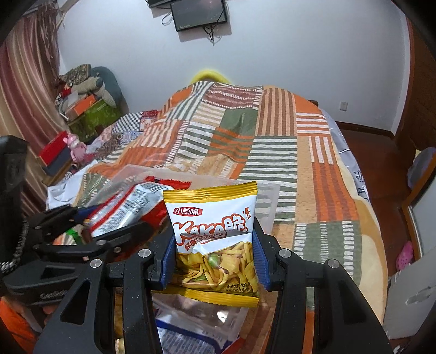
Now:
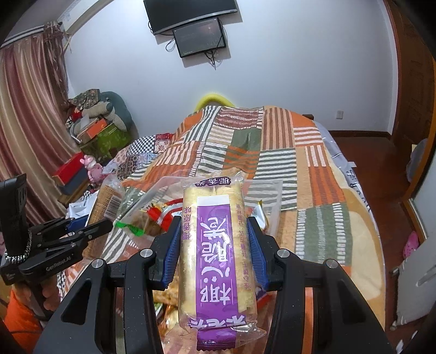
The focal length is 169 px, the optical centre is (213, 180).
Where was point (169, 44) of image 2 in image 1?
[165, 17]
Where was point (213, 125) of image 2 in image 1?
[201, 102]
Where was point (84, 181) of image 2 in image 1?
[67, 161]
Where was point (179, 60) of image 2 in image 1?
[175, 33]
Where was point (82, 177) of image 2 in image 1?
[65, 157]
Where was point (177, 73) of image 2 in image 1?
[172, 47]
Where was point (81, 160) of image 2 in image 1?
[64, 139]
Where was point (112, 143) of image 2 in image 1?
[100, 119]
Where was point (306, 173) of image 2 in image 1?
[309, 171]
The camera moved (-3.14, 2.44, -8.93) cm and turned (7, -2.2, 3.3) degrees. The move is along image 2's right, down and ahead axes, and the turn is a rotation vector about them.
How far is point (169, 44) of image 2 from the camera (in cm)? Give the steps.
Match in image 1: (165, 17)
Lens distortion: too large to triangulate
Depth by eye ≈ 107.5 cm
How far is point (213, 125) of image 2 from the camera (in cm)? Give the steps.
Match in image 1: (201, 102)
Lens distortion: too large to triangulate
Depth by eye ≈ 62.9 cm
